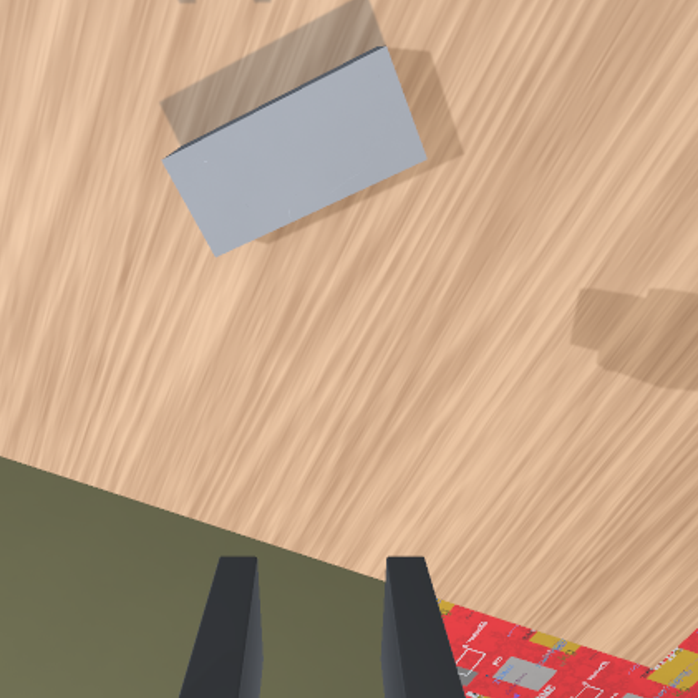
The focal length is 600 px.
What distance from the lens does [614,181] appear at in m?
0.295

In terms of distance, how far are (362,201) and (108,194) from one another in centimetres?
12.2

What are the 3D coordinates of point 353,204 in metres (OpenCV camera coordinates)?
(0.002, -0.070, 0.293)

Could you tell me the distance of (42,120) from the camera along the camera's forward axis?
0.880 feet

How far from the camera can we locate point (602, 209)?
0.986ft

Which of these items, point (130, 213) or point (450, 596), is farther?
point (450, 596)

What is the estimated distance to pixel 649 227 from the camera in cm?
30.6

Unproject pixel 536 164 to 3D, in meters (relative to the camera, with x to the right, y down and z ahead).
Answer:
(0.088, -0.087, 0.289)

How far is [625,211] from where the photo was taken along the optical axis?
0.990ft

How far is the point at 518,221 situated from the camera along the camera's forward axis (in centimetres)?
30.1

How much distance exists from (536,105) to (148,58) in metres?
0.173

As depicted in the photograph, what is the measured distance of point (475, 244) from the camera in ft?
1.000

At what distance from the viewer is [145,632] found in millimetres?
594

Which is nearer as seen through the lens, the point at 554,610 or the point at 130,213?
the point at 130,213

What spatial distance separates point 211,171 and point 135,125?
58 mm

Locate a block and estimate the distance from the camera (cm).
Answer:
(297, 153), 24.3 cm

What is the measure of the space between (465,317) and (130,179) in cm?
18.1
